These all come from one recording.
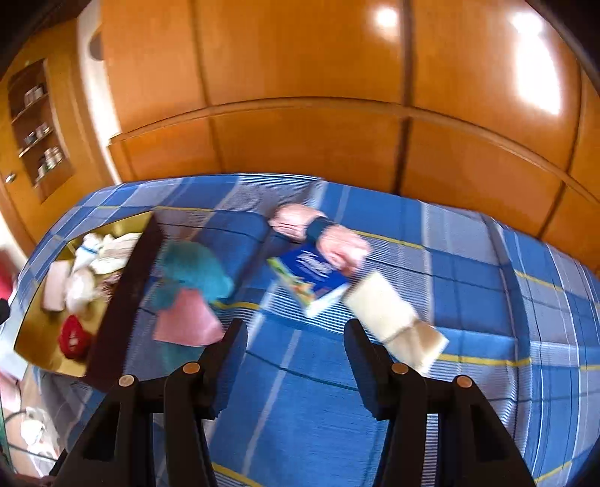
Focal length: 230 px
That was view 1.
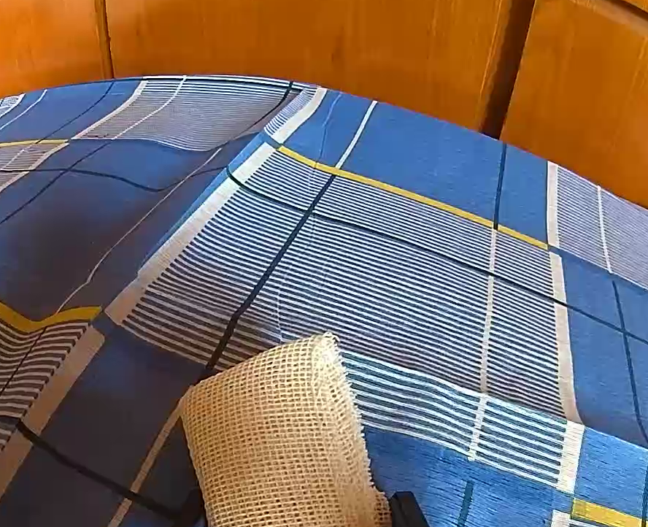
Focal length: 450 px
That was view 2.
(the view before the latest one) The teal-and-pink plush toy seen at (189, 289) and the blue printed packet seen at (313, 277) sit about 0.12 meters from each other.
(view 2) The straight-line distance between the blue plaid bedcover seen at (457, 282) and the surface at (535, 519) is 0.11 meters.
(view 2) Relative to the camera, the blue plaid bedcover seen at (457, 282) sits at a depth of 0.20 meters.
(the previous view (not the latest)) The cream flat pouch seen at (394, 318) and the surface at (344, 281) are 0.06 meters apart.
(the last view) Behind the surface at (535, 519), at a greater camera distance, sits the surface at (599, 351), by 0.06 meters.
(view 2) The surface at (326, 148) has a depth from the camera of 0.28 meters.
